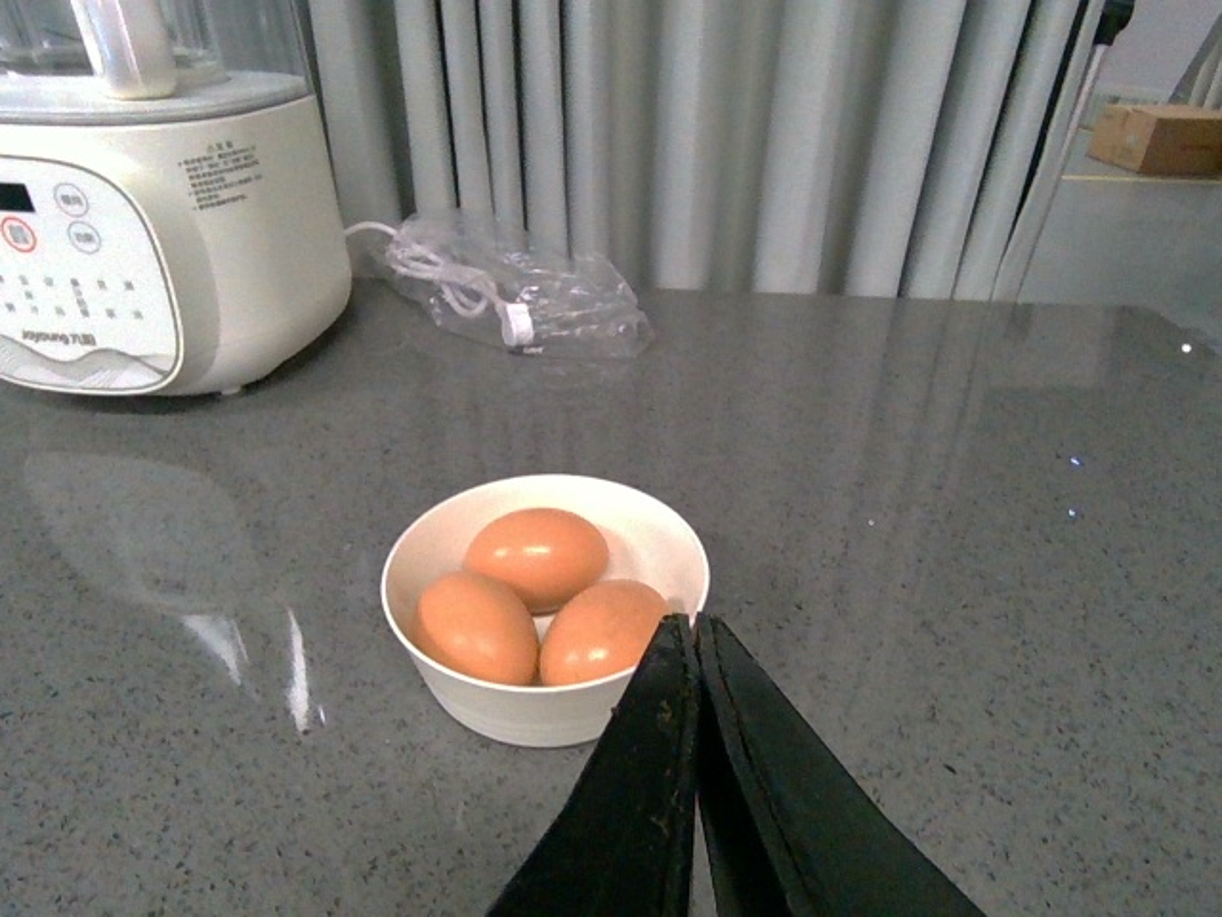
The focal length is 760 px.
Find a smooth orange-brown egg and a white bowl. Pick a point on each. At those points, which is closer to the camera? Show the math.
Smooth orange-brown egg: at (600, 635), depth ~ 25.5 cm
White bowl: at (655, 545), depth ~ 31.5 cm
Comparison: 25.5 < 31.5
Closer to the camera: smooth orange-brown egg
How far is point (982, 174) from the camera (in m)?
0.62
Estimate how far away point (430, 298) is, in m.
0.61
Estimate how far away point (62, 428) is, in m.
0.46
